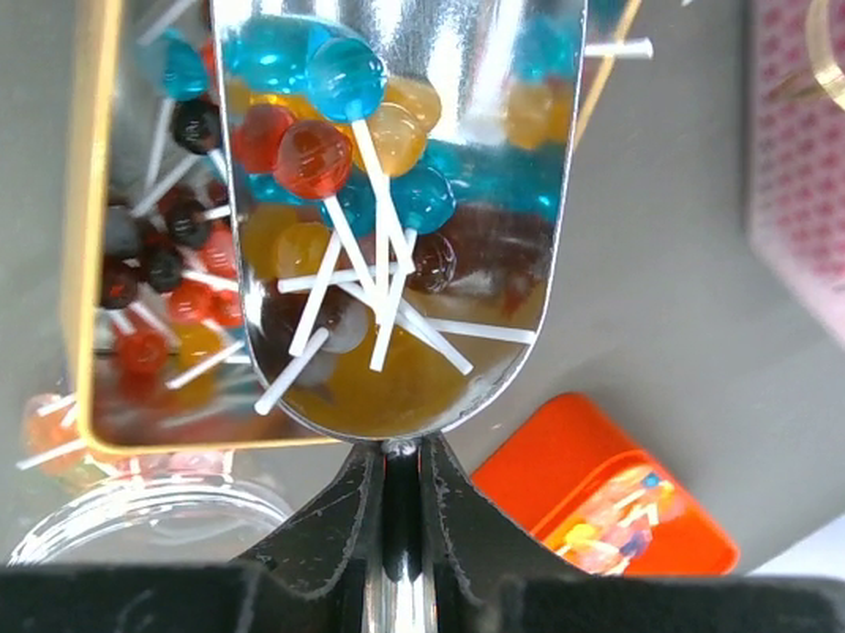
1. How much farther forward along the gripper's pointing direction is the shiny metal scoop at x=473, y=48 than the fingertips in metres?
0.041 m
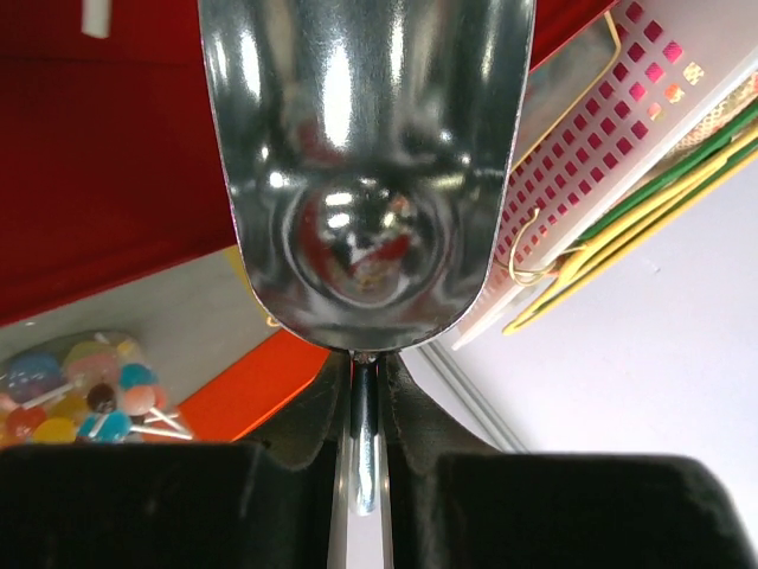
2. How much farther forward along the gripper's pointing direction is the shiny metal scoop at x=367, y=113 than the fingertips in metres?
0.010 m
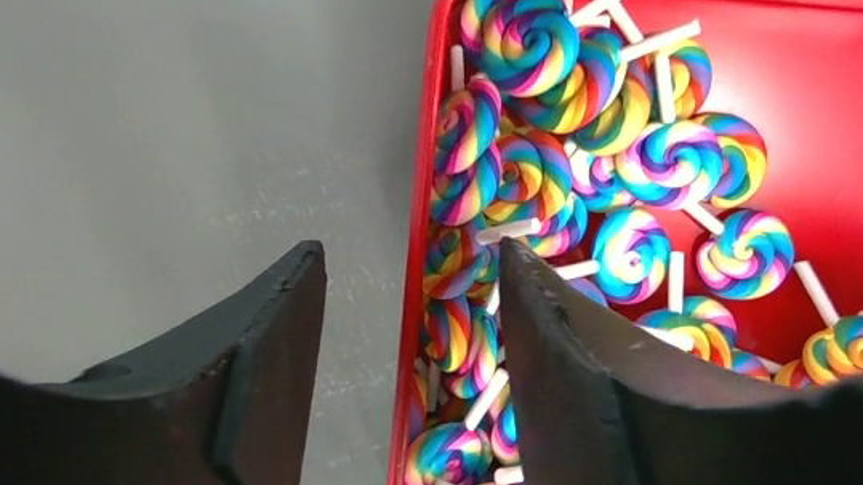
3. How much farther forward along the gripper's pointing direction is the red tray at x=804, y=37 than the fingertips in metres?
0.061 m
